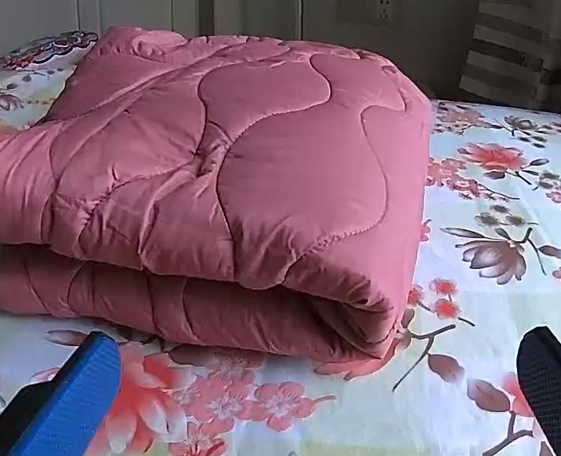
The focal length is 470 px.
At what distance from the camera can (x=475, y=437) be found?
0.621 ft

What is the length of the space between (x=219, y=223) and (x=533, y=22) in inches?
35.76

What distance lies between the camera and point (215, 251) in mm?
195

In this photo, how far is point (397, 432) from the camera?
0.646ft

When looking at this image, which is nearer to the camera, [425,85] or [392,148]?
[392,148]

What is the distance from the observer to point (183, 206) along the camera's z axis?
7.85 inches

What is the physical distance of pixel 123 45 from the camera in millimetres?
329

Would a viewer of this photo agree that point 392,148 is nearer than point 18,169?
No

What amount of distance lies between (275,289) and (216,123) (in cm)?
8.9

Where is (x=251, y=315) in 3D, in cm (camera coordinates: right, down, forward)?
(-1.4, 4.1, 22.0)

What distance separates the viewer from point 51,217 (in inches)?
8.09

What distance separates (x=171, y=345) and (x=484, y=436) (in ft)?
0.540

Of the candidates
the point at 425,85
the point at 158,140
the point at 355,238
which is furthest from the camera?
the point at 425,85

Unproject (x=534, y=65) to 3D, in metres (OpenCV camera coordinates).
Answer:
(0.510, -0.327, 0.818)

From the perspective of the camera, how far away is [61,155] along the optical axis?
0.711 ft

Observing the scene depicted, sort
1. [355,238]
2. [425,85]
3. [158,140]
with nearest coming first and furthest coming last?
[355,238]
[158,140]
[425,85]

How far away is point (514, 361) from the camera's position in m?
0.225

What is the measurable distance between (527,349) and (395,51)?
1.247 metres

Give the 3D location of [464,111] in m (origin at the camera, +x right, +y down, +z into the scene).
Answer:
(0.238, -0.151, 0.570)

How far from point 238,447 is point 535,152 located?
44.0 cm

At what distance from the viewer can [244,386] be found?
0.733 ft

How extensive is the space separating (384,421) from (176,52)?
280mm
